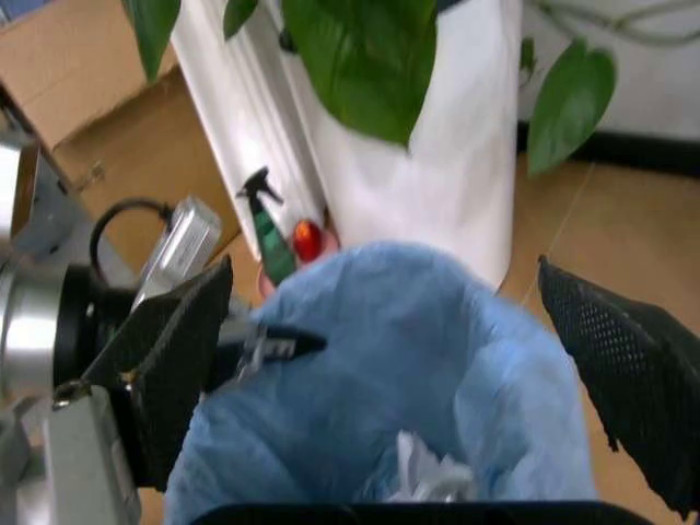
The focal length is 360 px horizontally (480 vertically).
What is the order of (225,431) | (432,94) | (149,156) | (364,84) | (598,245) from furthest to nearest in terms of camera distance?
1. (149,156)
2. (598,245)
3. (432,94)
4. (364,84)
5. (225,431)

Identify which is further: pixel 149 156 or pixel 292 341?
pixel 149 156

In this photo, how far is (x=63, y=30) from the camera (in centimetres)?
72.4

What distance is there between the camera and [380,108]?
0.37m

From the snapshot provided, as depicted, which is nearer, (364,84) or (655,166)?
(364,84)

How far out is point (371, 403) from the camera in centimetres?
37.0

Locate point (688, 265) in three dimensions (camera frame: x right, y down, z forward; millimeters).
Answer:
(587, -1, 601)

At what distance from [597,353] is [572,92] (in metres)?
0.31

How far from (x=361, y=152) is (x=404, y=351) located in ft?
0.83

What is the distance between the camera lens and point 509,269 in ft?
2.34

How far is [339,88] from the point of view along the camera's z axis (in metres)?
0.38

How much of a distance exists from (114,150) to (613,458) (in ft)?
3.48

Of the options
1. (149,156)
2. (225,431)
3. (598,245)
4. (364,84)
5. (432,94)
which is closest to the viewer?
(225,431)

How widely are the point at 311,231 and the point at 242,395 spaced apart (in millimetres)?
595

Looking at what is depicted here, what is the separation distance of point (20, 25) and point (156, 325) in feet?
3.00

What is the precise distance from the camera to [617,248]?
66.4 cm

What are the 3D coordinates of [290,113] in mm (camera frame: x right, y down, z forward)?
(-127, -264, 819)

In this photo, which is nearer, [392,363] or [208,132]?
[392,363]

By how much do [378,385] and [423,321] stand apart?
7.7cm

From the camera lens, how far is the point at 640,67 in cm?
69.0

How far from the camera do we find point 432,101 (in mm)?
456

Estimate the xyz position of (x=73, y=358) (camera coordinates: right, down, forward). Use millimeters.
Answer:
(-182, 46, 237)

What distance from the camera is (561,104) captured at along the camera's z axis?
0.33 m
